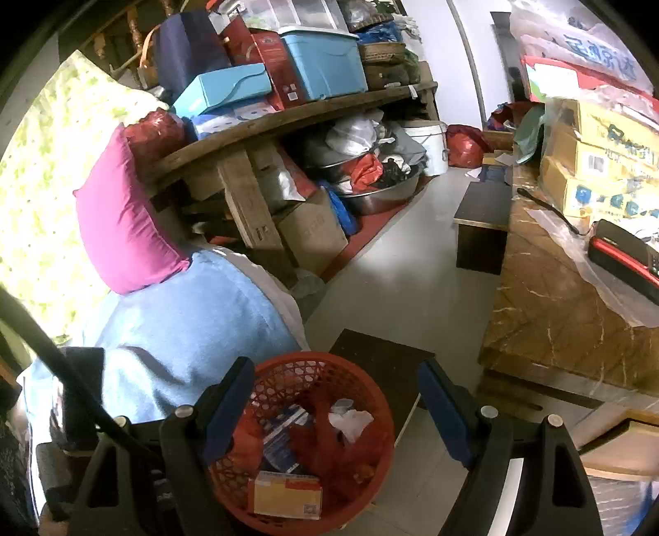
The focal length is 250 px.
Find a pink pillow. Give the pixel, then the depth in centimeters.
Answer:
(124, 223), 37.0 centimeters

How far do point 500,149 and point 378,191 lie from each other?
109.3 centimetres

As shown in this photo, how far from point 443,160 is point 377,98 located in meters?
0.760

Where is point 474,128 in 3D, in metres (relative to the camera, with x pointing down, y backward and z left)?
(-1.158, -1.329, -1.008)

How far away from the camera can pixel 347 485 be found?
0.245 metres

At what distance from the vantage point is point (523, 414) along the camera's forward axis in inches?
8.90

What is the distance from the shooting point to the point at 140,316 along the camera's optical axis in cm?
41.8

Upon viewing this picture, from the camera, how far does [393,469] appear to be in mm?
451

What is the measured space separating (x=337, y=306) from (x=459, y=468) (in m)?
0.650

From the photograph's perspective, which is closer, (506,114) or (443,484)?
(443,484)

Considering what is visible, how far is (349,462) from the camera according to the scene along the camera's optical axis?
9.89 inches

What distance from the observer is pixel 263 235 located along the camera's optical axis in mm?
723

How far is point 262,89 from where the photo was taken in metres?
0.539

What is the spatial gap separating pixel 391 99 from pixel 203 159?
40.98 inches

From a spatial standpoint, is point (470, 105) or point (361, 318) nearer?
point (361, 318)

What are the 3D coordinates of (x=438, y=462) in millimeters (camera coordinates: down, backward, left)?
(380, -428, -230)

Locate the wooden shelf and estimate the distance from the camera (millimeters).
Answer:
(288, 120), 625 millimeters

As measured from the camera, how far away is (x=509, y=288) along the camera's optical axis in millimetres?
178

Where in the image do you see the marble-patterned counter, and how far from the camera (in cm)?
[548, 297], 15.5 cm

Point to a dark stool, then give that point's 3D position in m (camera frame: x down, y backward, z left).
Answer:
(383, 363), at (0.129, -0.429, -0.088)

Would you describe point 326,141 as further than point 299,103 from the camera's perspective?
Yes
